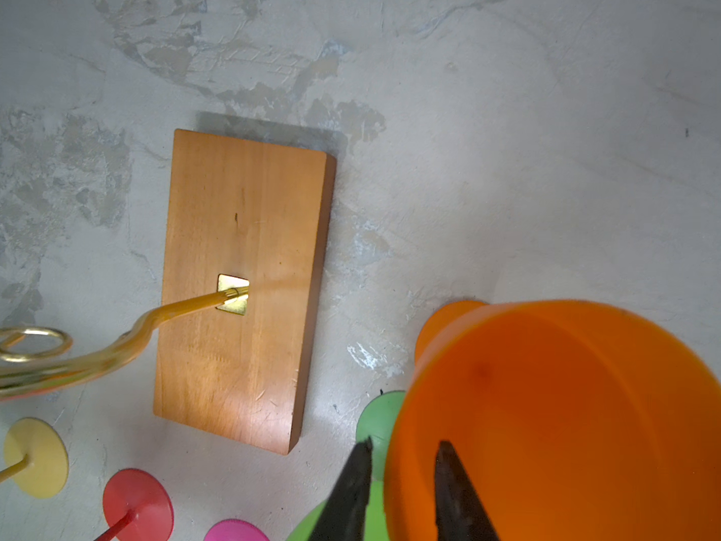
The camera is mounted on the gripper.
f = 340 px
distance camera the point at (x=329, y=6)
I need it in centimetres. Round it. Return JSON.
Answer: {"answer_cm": 25}
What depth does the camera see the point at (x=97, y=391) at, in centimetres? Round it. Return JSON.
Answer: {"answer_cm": 35}
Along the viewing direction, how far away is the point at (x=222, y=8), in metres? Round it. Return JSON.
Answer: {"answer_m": 0.28}
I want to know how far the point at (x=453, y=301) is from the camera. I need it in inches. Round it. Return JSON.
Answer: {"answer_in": 10}
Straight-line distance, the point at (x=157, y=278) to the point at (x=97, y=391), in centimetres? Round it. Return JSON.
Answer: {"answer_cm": 12}
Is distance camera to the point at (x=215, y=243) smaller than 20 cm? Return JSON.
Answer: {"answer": false}
